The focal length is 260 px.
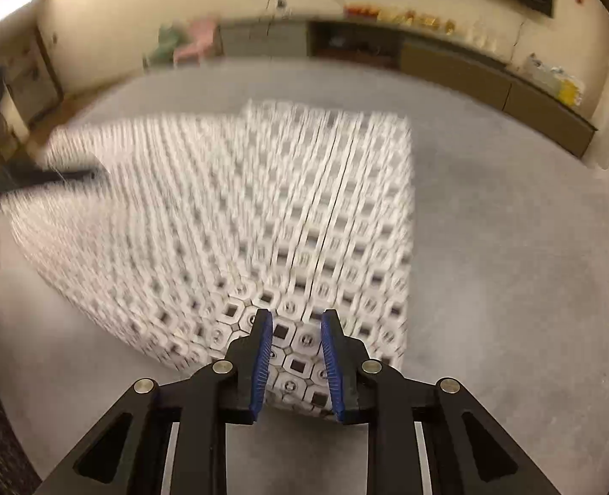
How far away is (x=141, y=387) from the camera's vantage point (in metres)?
0.06

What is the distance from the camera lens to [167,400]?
61 mm

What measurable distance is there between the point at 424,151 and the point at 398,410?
352mm

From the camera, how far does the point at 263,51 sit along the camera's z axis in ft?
4.07

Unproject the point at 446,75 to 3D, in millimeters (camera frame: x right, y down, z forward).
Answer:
(693, -831, 941)

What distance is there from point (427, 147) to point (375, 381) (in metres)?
0.35

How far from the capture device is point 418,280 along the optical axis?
0.703ft

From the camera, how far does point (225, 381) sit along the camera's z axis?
6.9 centimetres

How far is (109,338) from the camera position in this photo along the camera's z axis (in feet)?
0.63

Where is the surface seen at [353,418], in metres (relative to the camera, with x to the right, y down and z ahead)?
(0.014, 0.049, 0.064)

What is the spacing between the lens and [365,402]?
65 millimetres

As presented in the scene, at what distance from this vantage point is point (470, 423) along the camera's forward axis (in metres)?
0.05
